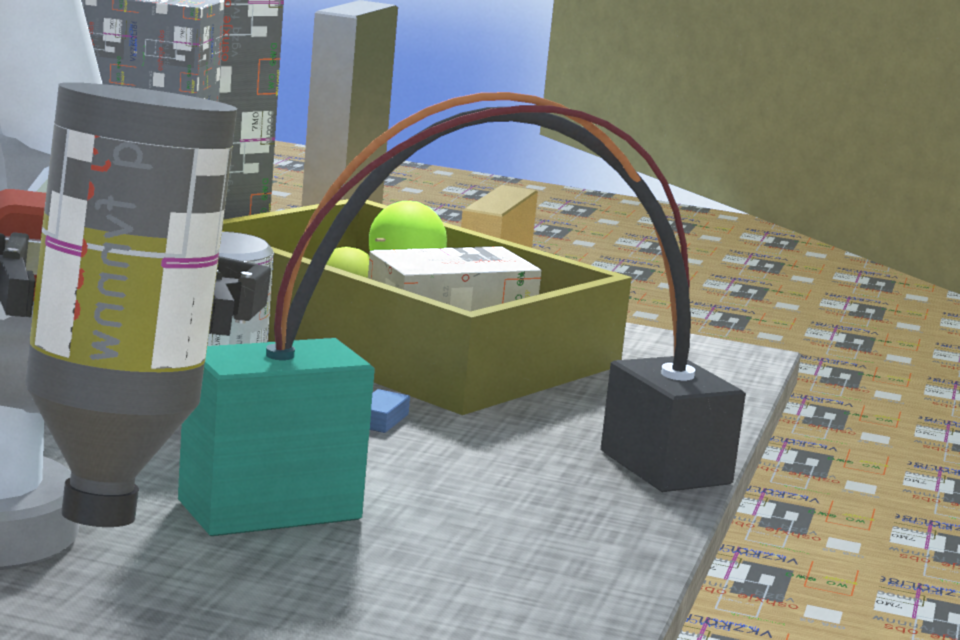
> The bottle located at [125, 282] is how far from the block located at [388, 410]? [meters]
about 0.60 metres
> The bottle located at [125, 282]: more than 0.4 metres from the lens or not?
yes
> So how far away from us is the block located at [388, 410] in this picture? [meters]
about 1.30 metres
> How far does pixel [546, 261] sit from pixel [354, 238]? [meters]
about 0.21 metres
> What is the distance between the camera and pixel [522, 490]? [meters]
about 1.22 metres
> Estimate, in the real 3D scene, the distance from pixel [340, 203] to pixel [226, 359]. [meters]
about 0.54 metres
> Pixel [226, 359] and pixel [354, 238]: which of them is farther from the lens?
pixel [354, 238]
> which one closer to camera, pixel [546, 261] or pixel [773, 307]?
pixel [546, 261]
